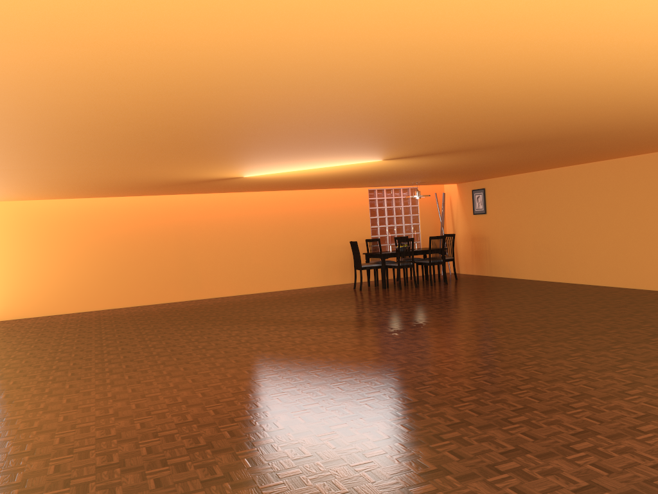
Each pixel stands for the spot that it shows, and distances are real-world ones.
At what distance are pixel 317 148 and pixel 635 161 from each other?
4.78m

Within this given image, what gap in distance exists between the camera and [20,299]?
8.44m

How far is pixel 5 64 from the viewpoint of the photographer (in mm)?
2023

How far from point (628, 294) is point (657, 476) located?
17.5ft

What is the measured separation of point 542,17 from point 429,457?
73.1 inches

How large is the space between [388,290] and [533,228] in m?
2.51

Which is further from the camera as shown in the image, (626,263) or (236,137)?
(626,263)

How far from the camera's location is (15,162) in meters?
4.38

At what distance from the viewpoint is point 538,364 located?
13.2ft

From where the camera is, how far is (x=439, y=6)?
5.69ft

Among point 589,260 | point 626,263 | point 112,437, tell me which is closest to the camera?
point 112,437

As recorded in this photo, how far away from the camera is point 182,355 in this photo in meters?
5.12

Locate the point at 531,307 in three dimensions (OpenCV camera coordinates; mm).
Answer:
(2308, 686, 6507)

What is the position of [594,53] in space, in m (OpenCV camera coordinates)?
(1.10, -0.81, 2.37)

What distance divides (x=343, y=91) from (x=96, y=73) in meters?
1.11

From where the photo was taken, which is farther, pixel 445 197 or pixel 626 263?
pixel 445 197

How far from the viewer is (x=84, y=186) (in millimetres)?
6653

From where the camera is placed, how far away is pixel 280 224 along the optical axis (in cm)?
996

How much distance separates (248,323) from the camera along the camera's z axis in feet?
21.9

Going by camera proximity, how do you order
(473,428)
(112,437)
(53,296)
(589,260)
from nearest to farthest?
1. (473,428)
2. (112,437)
3. (589,260)
4. (53,296)

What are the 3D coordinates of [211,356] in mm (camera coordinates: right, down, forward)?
(-1025, 958, 4982)

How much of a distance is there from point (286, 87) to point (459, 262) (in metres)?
8.83
